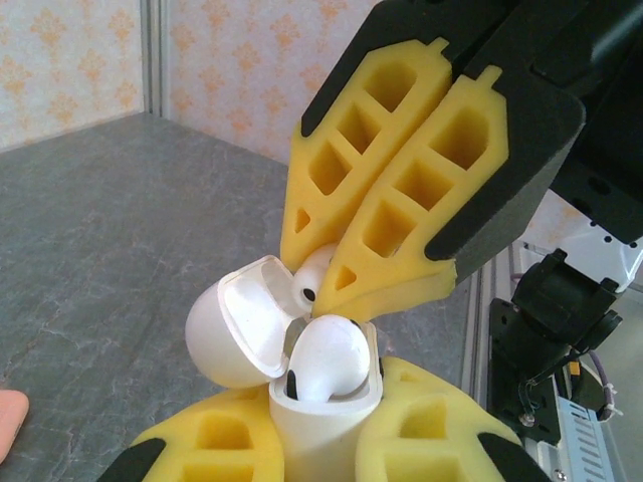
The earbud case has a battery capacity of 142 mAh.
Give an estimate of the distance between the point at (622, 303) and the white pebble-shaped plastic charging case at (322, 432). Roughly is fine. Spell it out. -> seventy-five centimetres
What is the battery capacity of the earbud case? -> The earbud case has a battery capacity of 142 mAh.
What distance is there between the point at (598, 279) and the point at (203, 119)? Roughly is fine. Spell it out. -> seventy-six centimetres
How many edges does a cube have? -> Twelve edges
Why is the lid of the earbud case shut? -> It isn't shut; the lid is open.
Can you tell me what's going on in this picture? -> Two robotic grippers are handling wireless earbuds, with one holding the open charging case and the other gripping an earbud above a grey surface.
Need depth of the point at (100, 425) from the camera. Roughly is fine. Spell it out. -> thirty-one centimetres
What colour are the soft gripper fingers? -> Yellow
